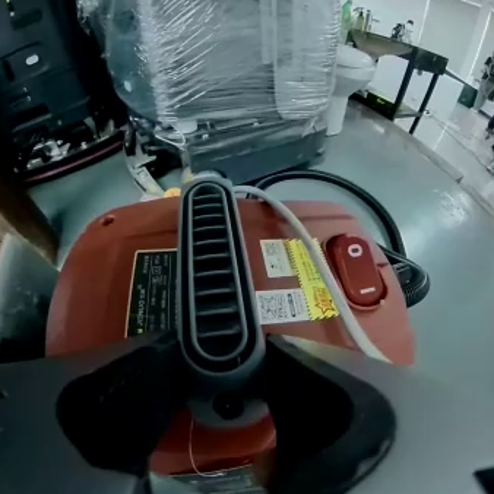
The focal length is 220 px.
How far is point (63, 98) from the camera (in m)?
0.716
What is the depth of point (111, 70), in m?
0.606
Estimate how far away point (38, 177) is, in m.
0.835
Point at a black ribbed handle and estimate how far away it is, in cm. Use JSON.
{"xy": [219, 274], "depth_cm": 9.6}
